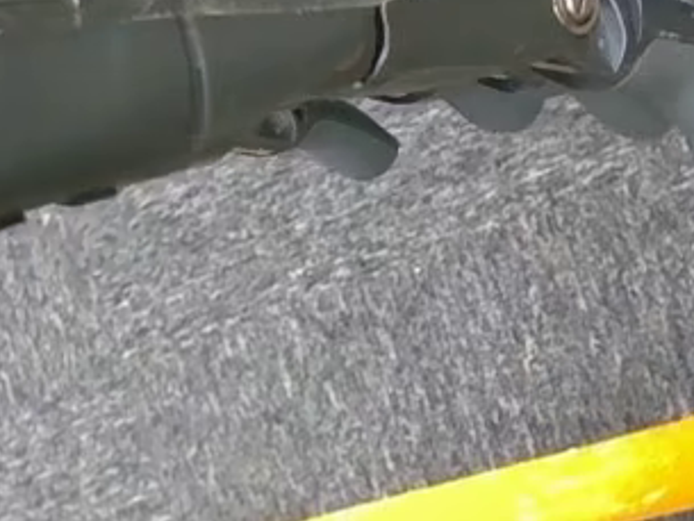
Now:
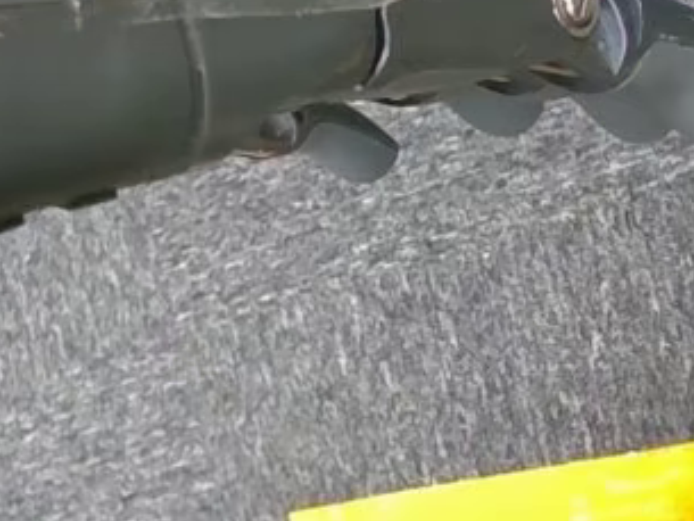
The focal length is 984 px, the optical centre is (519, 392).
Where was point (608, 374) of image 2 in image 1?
[543, 375]
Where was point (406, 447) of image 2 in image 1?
[354, 463]
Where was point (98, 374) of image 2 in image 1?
[49, 418]
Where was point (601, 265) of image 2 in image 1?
[528, 270]
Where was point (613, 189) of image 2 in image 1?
[533, 196]
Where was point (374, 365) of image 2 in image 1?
[318, 385]
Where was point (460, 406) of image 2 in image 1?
[404, 418]
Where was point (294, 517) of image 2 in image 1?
out of view
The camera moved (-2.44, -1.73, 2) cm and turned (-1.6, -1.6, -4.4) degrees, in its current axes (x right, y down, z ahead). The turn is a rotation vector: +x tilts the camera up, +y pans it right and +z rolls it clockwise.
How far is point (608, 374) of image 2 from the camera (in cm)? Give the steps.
Match in image 1: (543, 375)
Lens distortion: small
Corrected for the turn = (543, 375) rotated by (1.6, 1.6, 4.4) degrees = (573, 350)
Shift in x = 573 - 608 = -35 px
Pixels from centre = 573 - 519 = 54 px
Depth = (focal length · move right - pixels from centre · move ahead) / shift = (984 · (-2.44) - 54 · 2) / (-35) = (-2400.96 - 108) / (-35) = -2508.96 / (-35) = 71.7 cm
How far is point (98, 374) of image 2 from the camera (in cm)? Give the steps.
Match in image 1: (49, 418)
Lens distortion: small
Corrected for the turn = (49, 418) rotated by (1.6, 1.6, 4.4) degrees = (83, 356)
Shift in y = 356 - 374 = -18 px
Pixels from centre = 356 - 392 = -36 px
Depth = (focal length · move down - pixels from centre · move ahead) / shift = (984 · (-1.73) - (-36) · 2) / (-18) = (-1702.32 - (-72)) / (-18) = -1630.32 / (-18) = 90.6 cm
